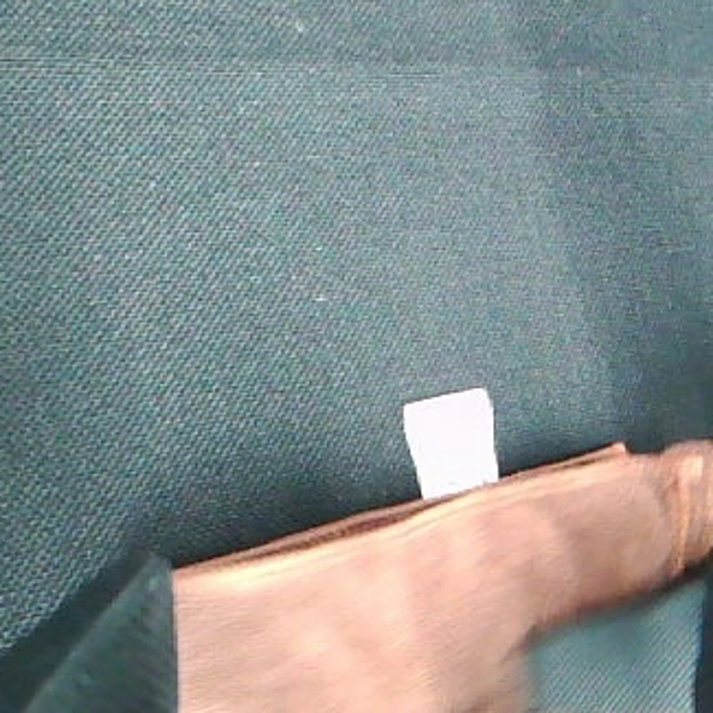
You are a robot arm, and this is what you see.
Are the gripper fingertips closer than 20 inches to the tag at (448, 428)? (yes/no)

yes

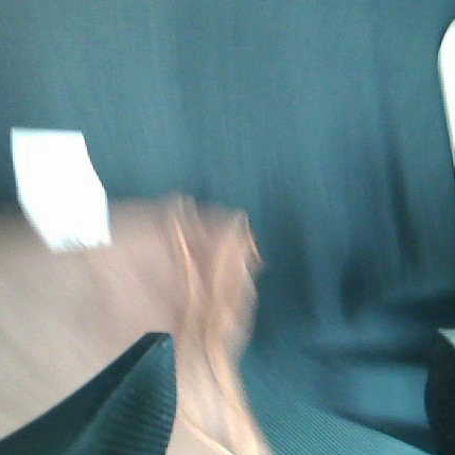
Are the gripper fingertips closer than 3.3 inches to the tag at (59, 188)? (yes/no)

no

